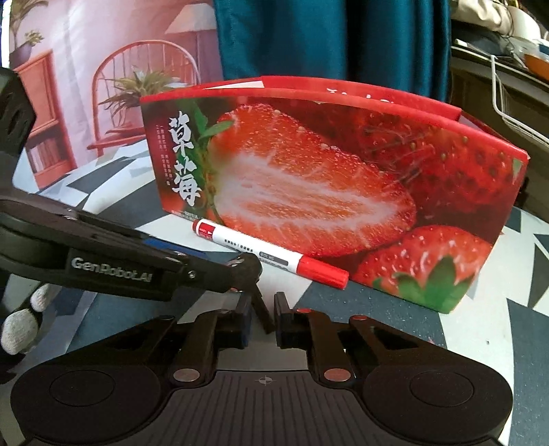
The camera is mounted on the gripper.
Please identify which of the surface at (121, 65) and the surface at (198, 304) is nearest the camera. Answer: the surface at (198, 304)
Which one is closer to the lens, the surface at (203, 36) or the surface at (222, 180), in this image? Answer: the surface at (222, 180)
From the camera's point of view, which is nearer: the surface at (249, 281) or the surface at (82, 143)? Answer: the surface at (249, 281)
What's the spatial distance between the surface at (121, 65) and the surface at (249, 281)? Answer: 93.3 cm
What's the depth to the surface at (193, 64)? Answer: 75.8 cm
